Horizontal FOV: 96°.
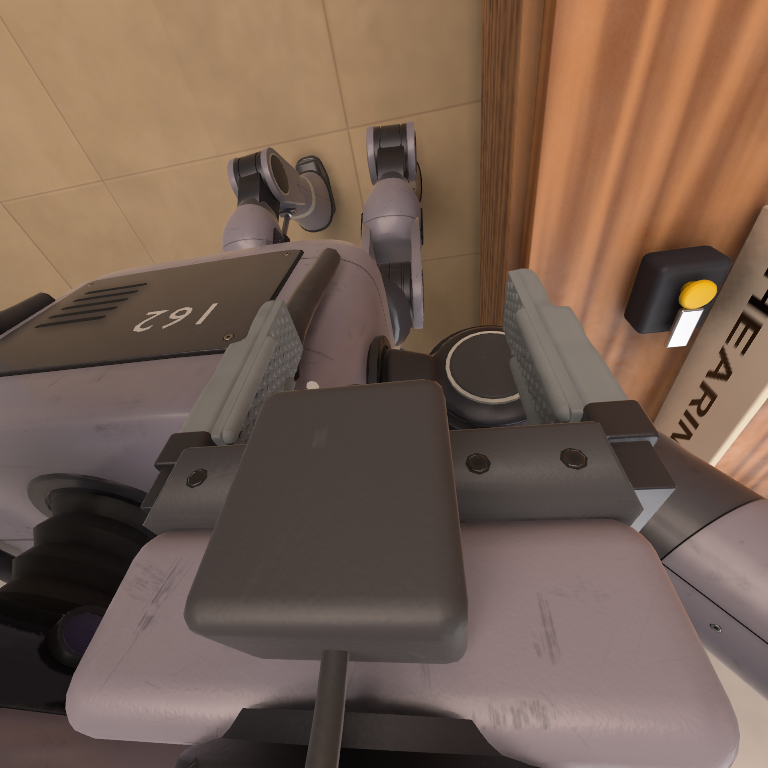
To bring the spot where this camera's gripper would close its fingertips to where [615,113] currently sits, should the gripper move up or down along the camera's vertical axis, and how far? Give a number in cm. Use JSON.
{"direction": "up", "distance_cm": 25.1}

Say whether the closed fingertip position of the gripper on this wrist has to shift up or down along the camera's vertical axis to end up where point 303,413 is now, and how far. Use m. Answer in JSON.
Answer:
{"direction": "down", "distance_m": 0.037}

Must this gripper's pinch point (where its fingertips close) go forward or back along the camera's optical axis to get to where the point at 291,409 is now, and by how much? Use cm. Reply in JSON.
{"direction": "back", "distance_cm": 9.9}

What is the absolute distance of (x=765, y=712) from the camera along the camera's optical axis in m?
1.660

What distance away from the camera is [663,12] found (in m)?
0.312

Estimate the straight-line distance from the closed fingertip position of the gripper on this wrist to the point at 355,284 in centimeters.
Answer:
12.1

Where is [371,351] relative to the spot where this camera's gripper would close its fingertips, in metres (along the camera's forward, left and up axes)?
(0.077, 0.013, -0.010)

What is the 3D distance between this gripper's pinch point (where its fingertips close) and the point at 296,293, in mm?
78

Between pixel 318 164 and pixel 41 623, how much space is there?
1272 millimetres

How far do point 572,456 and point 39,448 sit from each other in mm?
244

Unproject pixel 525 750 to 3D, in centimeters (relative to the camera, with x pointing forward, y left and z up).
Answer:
(4.2, -1.7, -4.4)

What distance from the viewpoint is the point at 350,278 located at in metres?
0.268

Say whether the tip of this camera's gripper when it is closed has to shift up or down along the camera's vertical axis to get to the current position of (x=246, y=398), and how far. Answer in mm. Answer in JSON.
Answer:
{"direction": "down", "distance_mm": 36}

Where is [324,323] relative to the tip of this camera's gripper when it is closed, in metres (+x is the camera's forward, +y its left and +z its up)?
(0.060, 0.042, 0.006)

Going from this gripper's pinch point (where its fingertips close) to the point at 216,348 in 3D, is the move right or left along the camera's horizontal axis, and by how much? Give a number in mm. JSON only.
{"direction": "left", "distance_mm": 99}

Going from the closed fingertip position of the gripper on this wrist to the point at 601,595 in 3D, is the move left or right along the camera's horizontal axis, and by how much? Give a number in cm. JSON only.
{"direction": "right", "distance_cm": 2.6}

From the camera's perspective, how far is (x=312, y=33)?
0.940m

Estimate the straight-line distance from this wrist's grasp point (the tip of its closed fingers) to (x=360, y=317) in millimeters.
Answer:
92

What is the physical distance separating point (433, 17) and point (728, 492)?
4.121ft

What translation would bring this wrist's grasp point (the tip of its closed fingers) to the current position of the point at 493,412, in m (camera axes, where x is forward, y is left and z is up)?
(0.049, -0.060, -0.049)
